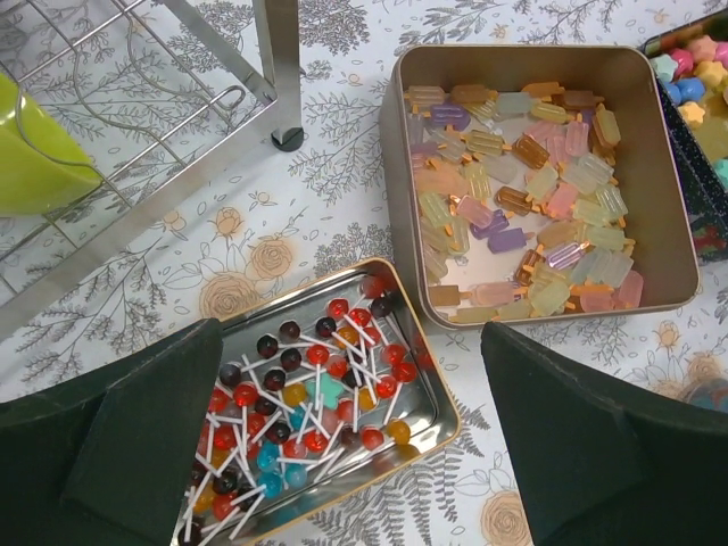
Q1. Range to the spot at 64,57?
A1. 31.3 centimeters.

Q2. What's the extra depth of the spot at 363,344 beyond the spot at 602,520?
A2. 21.2 centimeters.

Q3. Where along the depth axis is the spot at 394,298, counting from the camera?
A3. 29.0 centimeters.

Q4. Estimate how far from the lens the spot at 172,93 is.
A4. 31.7 centimeters.

Q5. How far do you reckon the spot at 602,520 is from the spot at 172,93?
A5. 34.3 centimeters.

Q6. What is the depth value of the spot at 651,44?
A6. 34.9 centimeters.

Q7. How far away from the viewer does the spot at 272,282 sit?
A7. 30.3 centimeters.

Q8. Length of the straight line joining the spot at 651,44 and the spot at 272,282?
A8. 34.9 centimeters.

